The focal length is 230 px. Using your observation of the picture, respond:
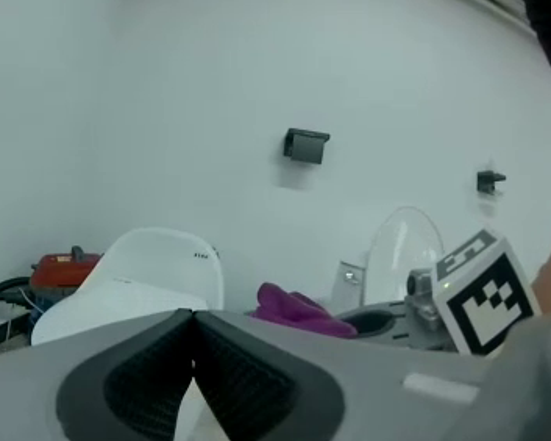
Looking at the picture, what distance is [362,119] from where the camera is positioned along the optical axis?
1.116 meters

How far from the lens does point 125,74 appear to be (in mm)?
940

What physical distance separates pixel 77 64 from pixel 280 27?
3.474 feet

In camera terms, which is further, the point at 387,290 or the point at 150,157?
the point at 150,157

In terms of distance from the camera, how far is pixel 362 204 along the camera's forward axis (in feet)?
3.700

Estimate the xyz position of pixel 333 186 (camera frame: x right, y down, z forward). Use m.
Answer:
(0.264, -0.148, 1.106)

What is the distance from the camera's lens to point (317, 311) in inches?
9.02

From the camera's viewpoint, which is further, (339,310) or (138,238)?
(339,310)

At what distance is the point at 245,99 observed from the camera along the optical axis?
1.036m

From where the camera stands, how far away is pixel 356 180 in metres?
1.120

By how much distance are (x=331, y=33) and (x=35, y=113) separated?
1480mm

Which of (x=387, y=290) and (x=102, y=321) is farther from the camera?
(x=387, y=290)

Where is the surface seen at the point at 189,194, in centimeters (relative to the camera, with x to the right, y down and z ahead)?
(-38.6, -11.6, 102.2)

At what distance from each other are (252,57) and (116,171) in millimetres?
908

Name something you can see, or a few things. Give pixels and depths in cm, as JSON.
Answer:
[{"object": "toilet", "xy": [131, 279], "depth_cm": 61.8}]

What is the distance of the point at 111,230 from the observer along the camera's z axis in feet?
3.191

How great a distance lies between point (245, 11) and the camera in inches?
40.19

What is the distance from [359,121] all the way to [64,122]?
4.569 feet
